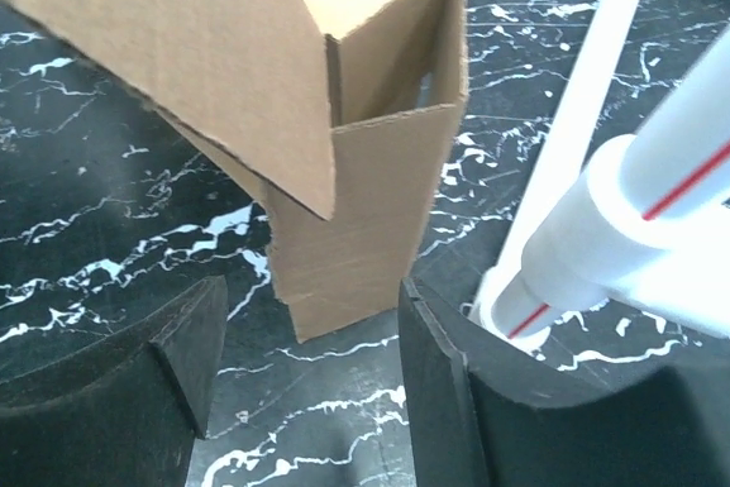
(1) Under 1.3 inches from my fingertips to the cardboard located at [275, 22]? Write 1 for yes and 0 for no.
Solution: 0
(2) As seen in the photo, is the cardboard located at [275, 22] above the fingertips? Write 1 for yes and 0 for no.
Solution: 1
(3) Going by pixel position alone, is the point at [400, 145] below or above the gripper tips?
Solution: above
